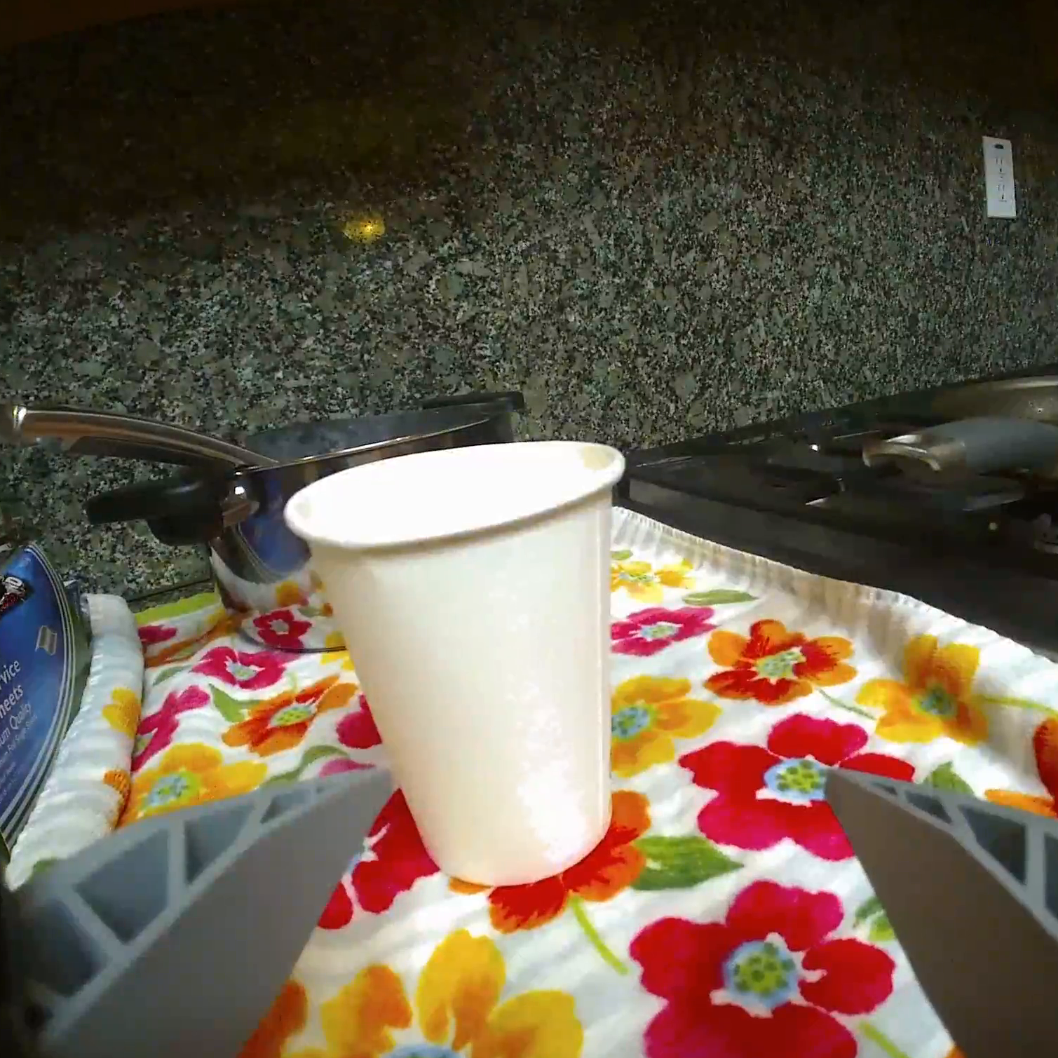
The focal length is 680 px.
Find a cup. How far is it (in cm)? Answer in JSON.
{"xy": [460, 560], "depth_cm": 13.6}
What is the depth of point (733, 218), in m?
0.693
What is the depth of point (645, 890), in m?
0.176
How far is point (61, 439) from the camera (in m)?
0.227
